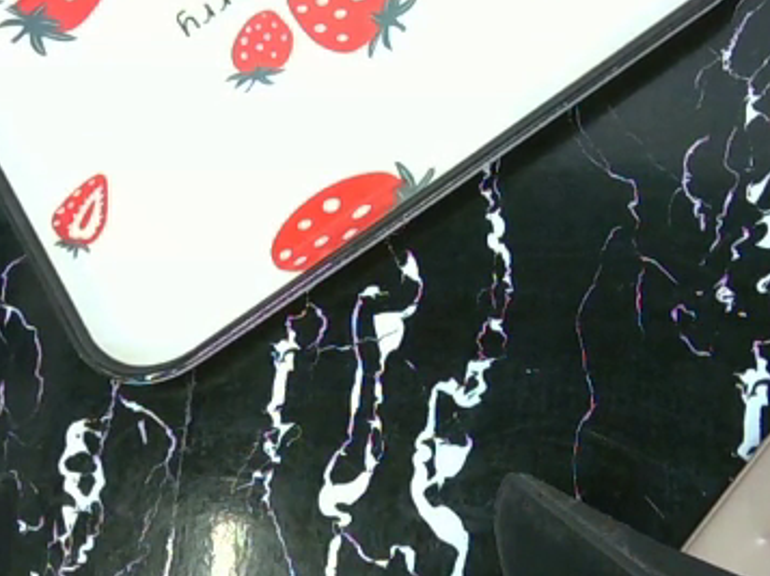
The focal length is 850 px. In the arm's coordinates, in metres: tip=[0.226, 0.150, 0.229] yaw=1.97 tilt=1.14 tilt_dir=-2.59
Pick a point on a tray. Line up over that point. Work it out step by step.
Tray: at (184, 182)
Going straight down, the gripper lands at: (435, 551)
Gap right in the picture ~ -0.110 m
Gap up in the picture ~ 0.181 m
Picture right, in the arm's axes = (cos(yaw), sin(yaw)) = (cos(1.97), sin(1.97)) = (-0.389, 0.921)
Picture up, in the arm's axes = (-sin(yaw), cos(yaw)) = (-0.921, -0.389)
Move = gap right * picture right + gap up * picture up = -0.110 * (-0.389, 0.921) + 0.181 * (-0.921, -0.389) = (-0.124, -0.172) m
Goal = tip + move = (0.226, 0.150) + (-0.124, -0.172) = (0.102, -0.022) m
Length of the move = sqrt((-0.124)**2 + (-0.172)**2) = 0.212 m
Already lined up (within 0.02 m)? 0.212 >= 0.02, so no
